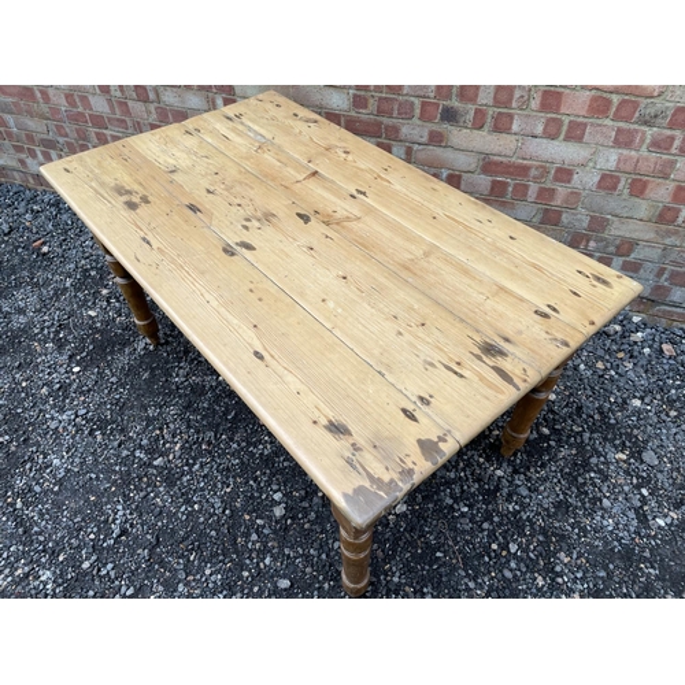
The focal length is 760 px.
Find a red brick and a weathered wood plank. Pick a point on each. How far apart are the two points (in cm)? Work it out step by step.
Red brick: pixel (573, 103), depth ≈ 220.8 cm
Weathered wood plank: pixel (258, 340), depth ≈ 168.7 cm
Difference across the image ≈ 109.6 cm
Depth difference = 220.8 − 168.7 = 52.1 cm
Distance = √(difference across the image² + depth difference²) = √(109.6² + 52.1²) = 121.4 cm
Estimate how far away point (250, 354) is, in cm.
166.5
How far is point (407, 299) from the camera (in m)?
1.772
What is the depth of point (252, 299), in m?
1.766
